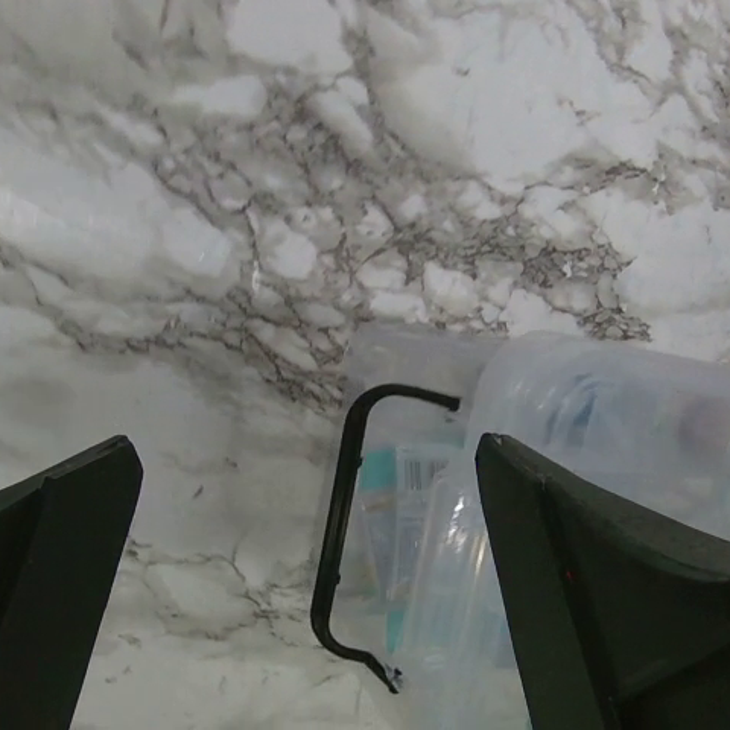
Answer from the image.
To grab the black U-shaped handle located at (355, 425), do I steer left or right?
The black U-shaped handle located at (355, 425)? right.
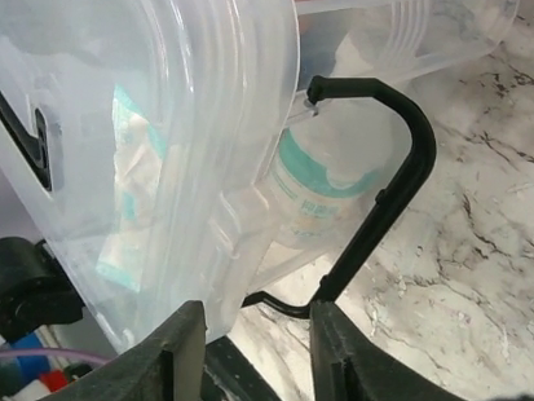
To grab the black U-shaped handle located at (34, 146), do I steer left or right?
The black U-shaped handle located at (34, 146)? left.
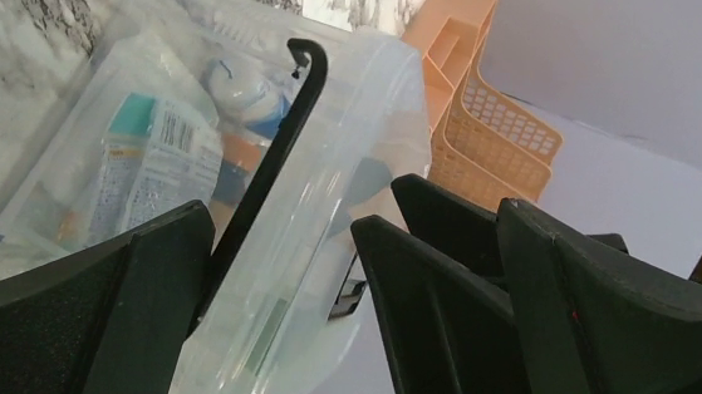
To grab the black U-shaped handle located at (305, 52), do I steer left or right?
The black U-shaped handle located at (305, 52)? left.
